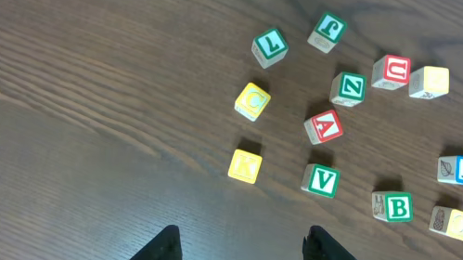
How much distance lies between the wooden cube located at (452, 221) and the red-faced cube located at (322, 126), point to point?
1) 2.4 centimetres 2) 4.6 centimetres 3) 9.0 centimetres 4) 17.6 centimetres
4
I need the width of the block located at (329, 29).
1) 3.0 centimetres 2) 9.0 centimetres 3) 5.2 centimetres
1
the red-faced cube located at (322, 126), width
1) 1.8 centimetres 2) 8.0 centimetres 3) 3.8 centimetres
3
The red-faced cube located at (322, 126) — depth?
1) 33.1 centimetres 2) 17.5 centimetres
1
